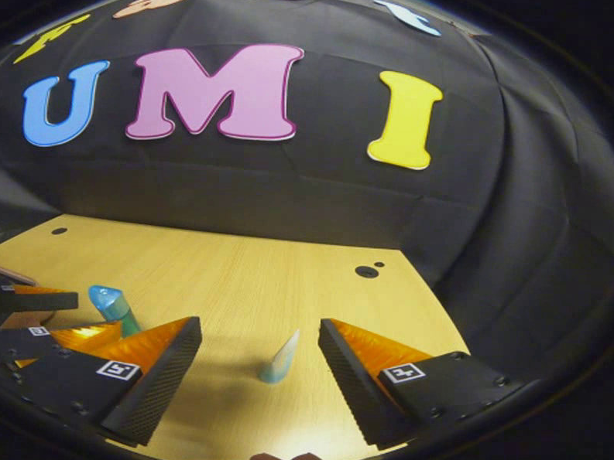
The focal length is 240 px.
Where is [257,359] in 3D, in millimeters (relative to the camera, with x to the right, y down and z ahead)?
(-54, 187, 249)

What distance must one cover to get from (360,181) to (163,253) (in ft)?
1.588

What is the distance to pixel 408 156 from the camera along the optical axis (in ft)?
1.639

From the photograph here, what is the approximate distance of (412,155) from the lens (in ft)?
1.636

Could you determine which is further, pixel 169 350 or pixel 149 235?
pixel 149 235

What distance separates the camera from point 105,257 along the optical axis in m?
0.362

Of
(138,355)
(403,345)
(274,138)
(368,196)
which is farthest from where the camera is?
(368,196)

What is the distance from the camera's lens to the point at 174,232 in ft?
1.761

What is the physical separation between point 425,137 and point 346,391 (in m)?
0.591

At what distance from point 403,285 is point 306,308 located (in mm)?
253

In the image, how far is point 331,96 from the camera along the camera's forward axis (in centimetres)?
41.1

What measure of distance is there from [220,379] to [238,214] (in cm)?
43.6

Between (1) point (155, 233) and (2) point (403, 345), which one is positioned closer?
(2) point (403, 345)

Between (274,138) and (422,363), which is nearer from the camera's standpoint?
(422,363)

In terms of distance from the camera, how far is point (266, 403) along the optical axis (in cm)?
18.6

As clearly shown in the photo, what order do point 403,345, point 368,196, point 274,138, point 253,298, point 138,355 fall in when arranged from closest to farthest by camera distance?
point 138,355 → point 403,345 → point 253,298 → point 274,138 → point 368,196

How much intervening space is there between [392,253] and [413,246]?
0.083m

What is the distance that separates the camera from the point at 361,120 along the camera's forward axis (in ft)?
1.465

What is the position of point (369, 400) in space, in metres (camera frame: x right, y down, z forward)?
(0.031, 0.073, 0.064)

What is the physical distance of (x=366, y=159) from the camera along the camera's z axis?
0.503 m

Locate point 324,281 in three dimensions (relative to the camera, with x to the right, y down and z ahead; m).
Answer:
(0.038, 0.114, 0.454)

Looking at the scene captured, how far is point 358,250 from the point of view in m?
0.618

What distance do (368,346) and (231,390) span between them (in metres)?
0.197
